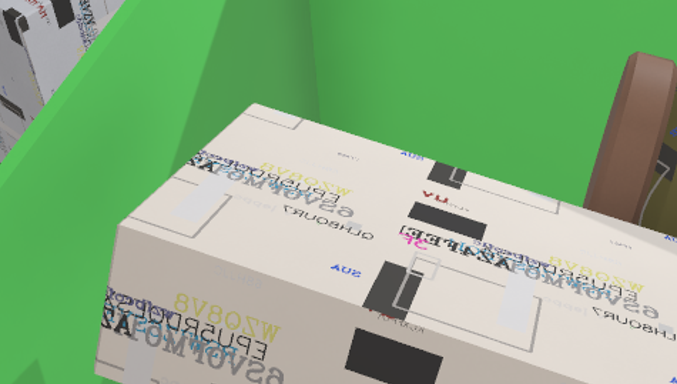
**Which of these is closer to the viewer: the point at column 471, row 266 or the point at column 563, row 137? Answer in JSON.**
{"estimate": "point at column 471, row 266"}

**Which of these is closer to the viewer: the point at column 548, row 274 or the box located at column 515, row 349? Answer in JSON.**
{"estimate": "box located at column 515, row 349"}

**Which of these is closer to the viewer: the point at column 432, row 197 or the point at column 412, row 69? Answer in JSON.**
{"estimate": "point at column 432, row 197"}

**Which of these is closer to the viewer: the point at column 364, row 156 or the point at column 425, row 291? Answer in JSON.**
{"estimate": "point at column 425, row 291"}

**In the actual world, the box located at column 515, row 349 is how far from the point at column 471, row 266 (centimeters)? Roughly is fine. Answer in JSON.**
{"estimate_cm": 3}

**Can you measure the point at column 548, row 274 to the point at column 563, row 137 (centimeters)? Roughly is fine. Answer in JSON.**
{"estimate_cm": 21}

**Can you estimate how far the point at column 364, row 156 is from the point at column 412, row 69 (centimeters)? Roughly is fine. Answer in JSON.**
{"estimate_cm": 17}

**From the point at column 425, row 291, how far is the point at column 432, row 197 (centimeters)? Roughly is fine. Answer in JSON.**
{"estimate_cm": 5}

